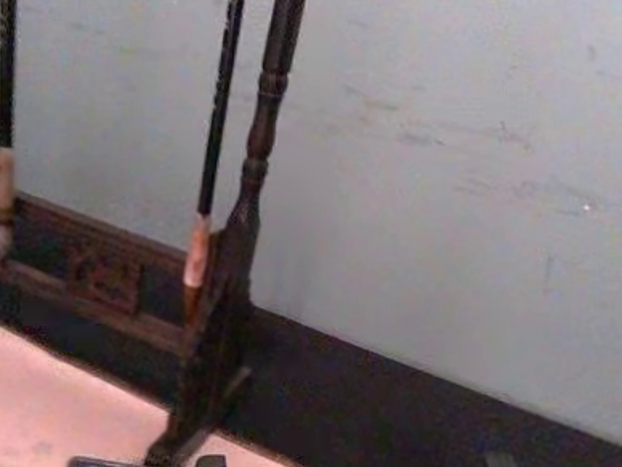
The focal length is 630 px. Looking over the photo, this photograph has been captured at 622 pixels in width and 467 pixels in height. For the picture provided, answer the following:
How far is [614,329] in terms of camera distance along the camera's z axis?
419 mm

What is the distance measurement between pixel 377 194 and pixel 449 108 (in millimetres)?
79

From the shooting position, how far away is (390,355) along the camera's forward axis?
0.490 meters

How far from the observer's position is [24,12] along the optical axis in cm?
53.2

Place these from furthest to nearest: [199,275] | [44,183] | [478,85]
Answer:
1. [44,183]
2. [478,85]
3. [199,275]

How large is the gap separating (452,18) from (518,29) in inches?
1.63

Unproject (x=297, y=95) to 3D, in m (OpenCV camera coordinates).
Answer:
(-0.009, -0.098, 0.461)

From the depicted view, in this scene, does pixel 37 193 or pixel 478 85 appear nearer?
pixel 478 85

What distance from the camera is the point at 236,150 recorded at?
0.493 m

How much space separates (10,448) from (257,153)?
0.202 metres

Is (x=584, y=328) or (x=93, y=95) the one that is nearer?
(x=584, y=328)

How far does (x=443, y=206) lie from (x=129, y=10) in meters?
0.280

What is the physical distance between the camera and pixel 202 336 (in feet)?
1.024

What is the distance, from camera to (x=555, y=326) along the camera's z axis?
0.434 m

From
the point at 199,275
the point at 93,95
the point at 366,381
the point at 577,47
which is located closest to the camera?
the point at 199,275

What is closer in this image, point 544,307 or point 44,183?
point 544,307

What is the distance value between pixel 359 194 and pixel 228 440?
0.654ft

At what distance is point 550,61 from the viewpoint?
1.283 ft

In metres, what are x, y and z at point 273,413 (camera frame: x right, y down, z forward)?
(-0.024, 0.114, 0.396)

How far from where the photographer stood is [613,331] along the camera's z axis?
0.420 m

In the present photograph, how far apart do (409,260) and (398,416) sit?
0.114m

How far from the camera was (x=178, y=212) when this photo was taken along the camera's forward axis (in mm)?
530

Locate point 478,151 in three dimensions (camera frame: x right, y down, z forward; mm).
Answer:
(112, -54, 423)
